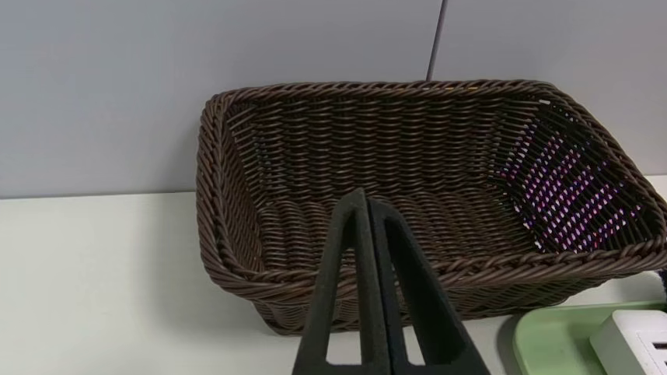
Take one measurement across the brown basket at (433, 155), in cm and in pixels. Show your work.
Real span ≈ 29.8 cm
Edge pixels: (196, 217), (644, 178)
Apparent span = √((644 - 196)² + (217 - 178)²) = 450 px
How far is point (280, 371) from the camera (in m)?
0.338
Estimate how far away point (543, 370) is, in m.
0.344
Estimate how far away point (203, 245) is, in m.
0.282
